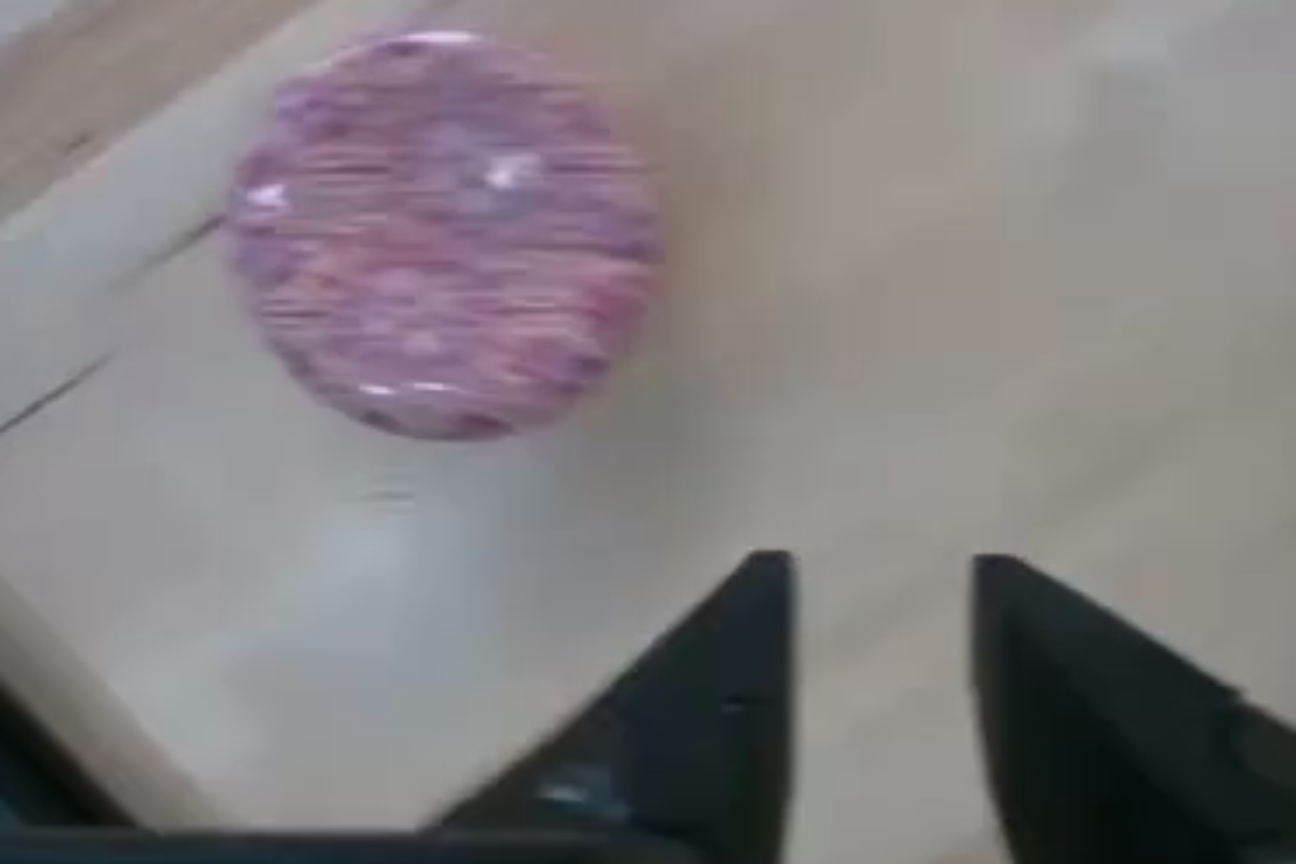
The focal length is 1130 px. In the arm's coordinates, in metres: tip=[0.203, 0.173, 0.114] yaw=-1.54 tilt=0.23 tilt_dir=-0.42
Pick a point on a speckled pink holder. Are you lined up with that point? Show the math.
Speckled pink holder: at (447, 228)
Spot straight below the gripper: (778, 447)
Gap right in the picture ≈ -0.055 m
Gap up in the picture ≈ 0.042 m
Picture right, in the arm's axes = (cos(yaw), sin(yaw)) = (cos(-1.54), sin(-1.54)) = (0.031, -1.000)
Picture up, in the arm's axes = (-sin(yaw), cos(yaw)) = (1.000, 0.031)
Move = gap right × picture right + gap up × picture up = -0.055 × (0.031, -1.000) + 0.042 × (1.000, 0.031) = (0.040, 0.056) m
Goal = tip + move = (0.203, 0.173) + (0.040, 0.056) = (0.243, 0.229) m
Distance to move = √(0.040² + 0.056²) = 0.069 m
Lined up (within 0.02 m)? 0.069 ≥ 0.02, so no
